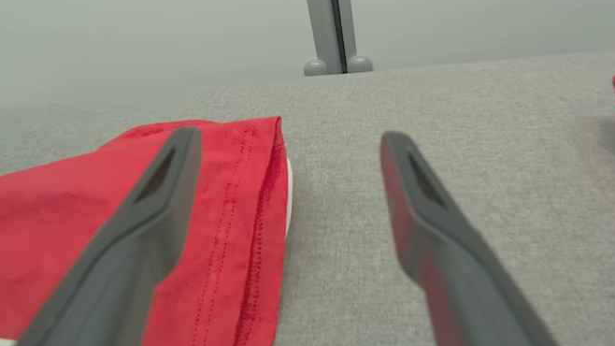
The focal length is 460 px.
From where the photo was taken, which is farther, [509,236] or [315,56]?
[315,56]

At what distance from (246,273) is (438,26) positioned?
22.42 inches

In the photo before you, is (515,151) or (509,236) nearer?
(509,236)

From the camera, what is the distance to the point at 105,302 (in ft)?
0.220

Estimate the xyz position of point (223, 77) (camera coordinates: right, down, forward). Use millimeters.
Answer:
(-145, -166, 775)

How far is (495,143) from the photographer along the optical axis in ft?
0.992

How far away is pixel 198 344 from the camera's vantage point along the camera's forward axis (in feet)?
0.677

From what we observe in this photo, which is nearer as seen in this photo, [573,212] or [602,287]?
[602,287]

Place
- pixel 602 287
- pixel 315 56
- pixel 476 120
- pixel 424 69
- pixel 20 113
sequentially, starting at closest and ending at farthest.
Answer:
pixel 602 287, pixel 476 120, pixel 424 69, pixel 20 113, pixel 315 56

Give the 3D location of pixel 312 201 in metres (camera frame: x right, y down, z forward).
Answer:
(0.003, 0.017, 0.285)

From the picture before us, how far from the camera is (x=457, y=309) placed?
0.071m

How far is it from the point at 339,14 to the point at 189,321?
588 mm

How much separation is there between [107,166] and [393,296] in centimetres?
16.2

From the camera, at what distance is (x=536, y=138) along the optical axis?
11.89 inches

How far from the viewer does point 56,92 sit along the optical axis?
0.847 m

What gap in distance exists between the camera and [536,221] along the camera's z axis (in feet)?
0.814

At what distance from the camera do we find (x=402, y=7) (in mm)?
659

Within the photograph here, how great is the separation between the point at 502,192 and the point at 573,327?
3.32 inches

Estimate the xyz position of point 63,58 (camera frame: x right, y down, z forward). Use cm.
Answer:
(-44.5, -20.8, 80.0)

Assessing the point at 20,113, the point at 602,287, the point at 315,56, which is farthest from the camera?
the point at 315,56

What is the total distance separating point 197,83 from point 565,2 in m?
0.582

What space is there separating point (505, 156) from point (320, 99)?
0.531 ft

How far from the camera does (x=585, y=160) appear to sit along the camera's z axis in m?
0.278
